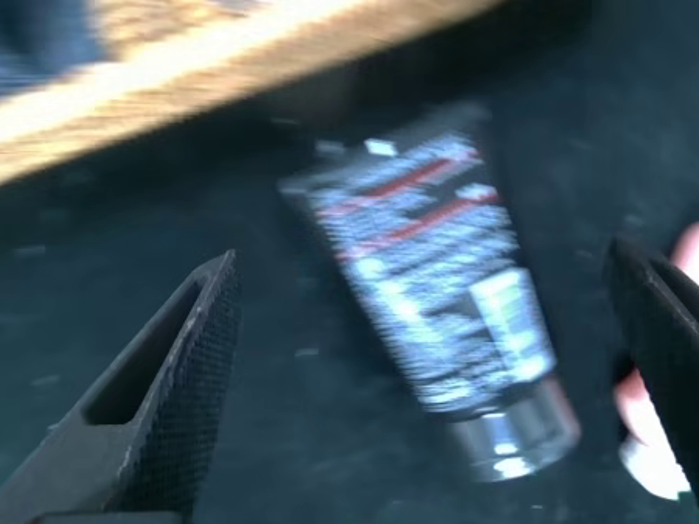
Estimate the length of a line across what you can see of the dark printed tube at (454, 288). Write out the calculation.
Real size ~ 13.0 cm
Endpoints: (377, 138), (544, 465)
Size in pixels = sqrt((544 - 377)**2 + (465 - 138)**2) = 367 px
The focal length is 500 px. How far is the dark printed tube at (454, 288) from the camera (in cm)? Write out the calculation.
Depth = focal length * real size / size in pixels = 500 * 13.0 / 367 = 17.7 cm
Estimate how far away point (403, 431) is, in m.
0.213
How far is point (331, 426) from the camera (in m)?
0.209
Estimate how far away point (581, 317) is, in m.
0.209
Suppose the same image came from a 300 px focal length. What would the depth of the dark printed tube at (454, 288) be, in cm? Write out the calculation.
Depth = focal length * real size / size in pixels = 300 * 13.0 / 367 = 10.6 cm
